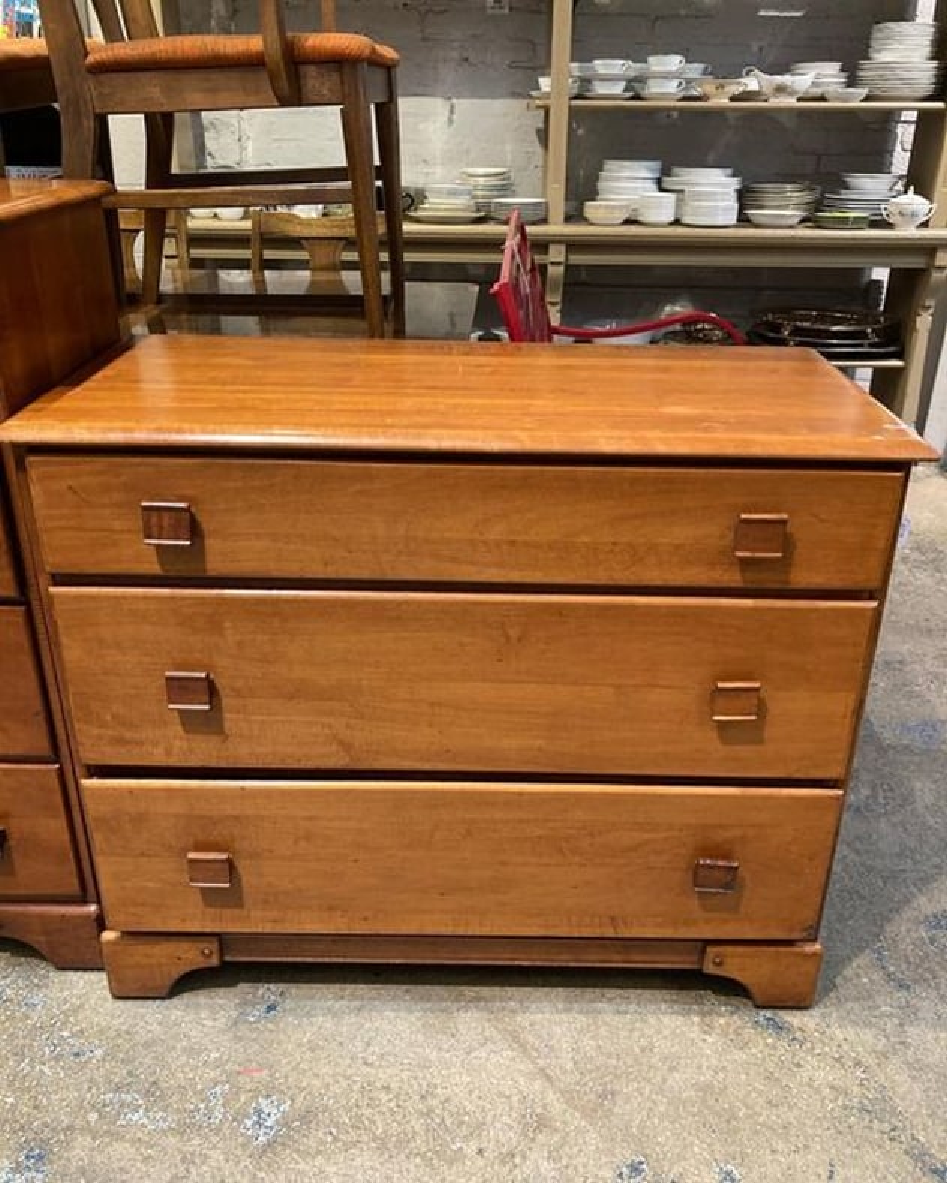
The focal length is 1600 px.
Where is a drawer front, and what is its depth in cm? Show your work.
Pixel: (468, 523)
Opposite edges: (36, 511), (893, 529)
Apparent size = √((893 − 36)² + (529 − 511)²) = 857 px
True size ≈ 105.3 cm
Distance = focal length × true size ÷ apparent size = 1600 × 105.3 ÷ 857 = 196.6 cm
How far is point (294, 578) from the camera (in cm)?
199.1
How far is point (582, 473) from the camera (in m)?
1.94
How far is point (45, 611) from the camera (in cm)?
203.2
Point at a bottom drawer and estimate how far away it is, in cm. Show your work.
Pixel: (460, 857)
Opposite edges: (95, 851), (826, 863)
Apparent size = √((826 − 95)² + (863 − 851)²) = 731 px
True size ≈ 96.1 cm
Distance = focal length × true size ÷ apparent size = 1600 × 96.1 ÷ 731 = 210.3 cm
